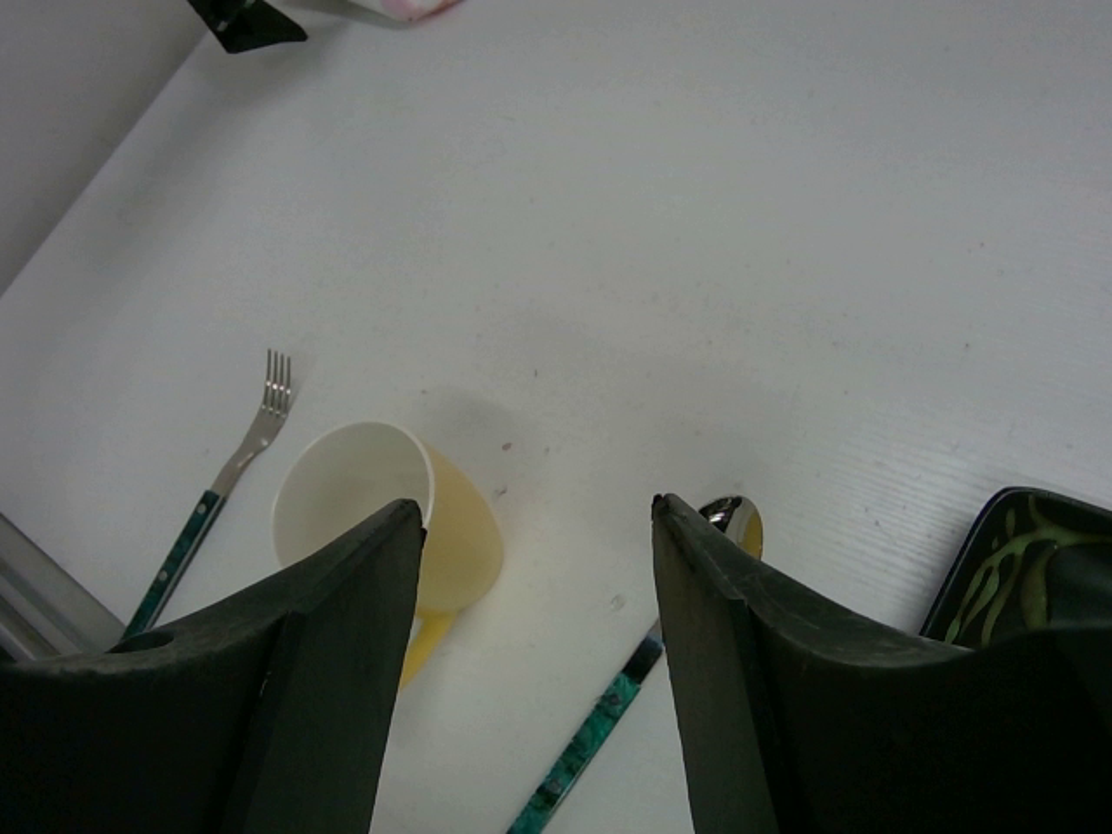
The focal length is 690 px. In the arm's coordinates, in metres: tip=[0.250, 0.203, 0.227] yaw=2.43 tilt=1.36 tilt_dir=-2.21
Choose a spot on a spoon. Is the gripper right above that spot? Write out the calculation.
Spoon: at (584, 754)
Spot straight below the gripper: (686, 651)
Offset right in the image ≈ -0.050 m
Offset up in the image ≈ -0.043 m
Image right, in the arm's axes = (cos(yaw), sin(yaw)) = (cos(2.43), sin(2.43)) = (-0.757, 0.653)
Image up, in the arm's axes = (-sin(yaw), cos(yaw)) = (-0.653, -0.757)
Move = offset right × image right + offset up × image up = -0.050 × (-0.757, 0.653) + (-0.043) × (-0.653, -0.757) = (0.066, 0.000) m
Goal = tip + move = (0.250, 0.203) + (0.066, 0.000) = (0.316, 0.203) m
Distance to move = √(0.066² + 0.000²) = 0.066 m
Lined up (within 0.02 m)? 0.066 ≥ 0.02, so no
